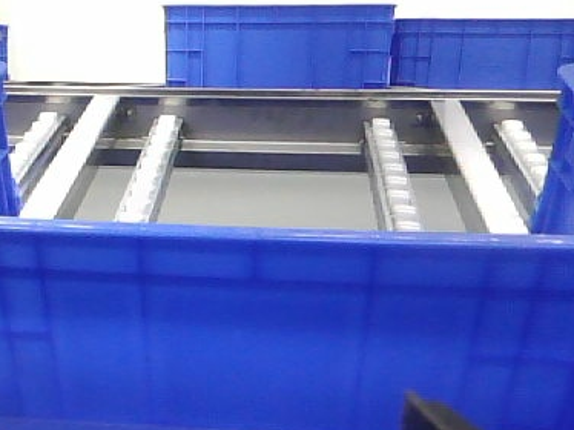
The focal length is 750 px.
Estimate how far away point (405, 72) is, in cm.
157.7
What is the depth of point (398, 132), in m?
1.02
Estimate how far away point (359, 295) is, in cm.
44.4
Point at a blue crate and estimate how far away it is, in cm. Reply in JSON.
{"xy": [307, 46], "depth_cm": 132.7}
